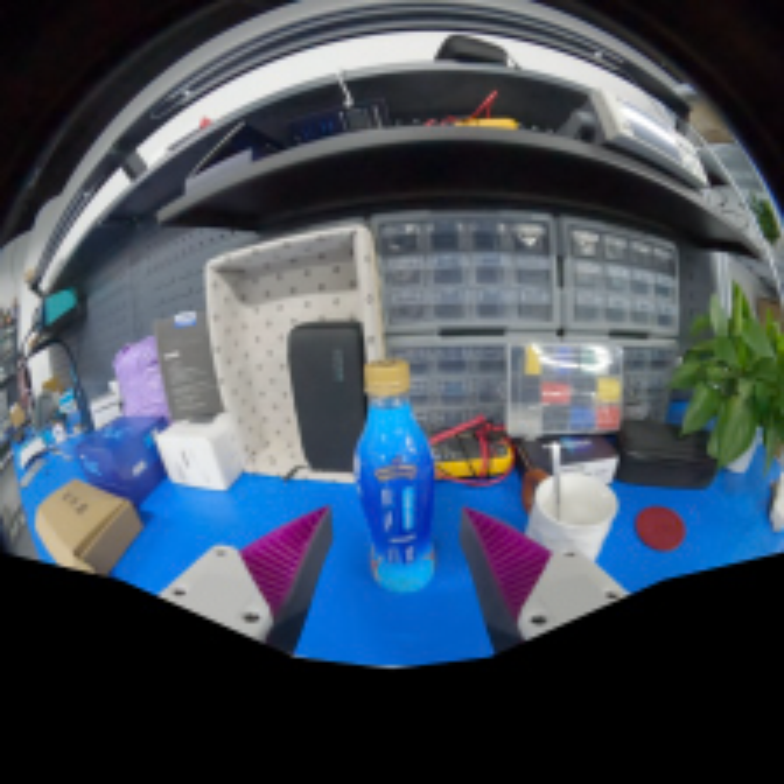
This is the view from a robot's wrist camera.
(1) Order the white cup and the white box by distance to the camera: which is closest?
Solution: the white cup
(2) How distant is the blue table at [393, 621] from the white box at [201, 449]?
Solution: 38.2 cm
(3) Let's figure out how wide the blue plastic bottle is.
Solution: 5.3 cm
(4) So how far away from us is the blue plastic bottle in this picture?
Solution: 20.7 cm
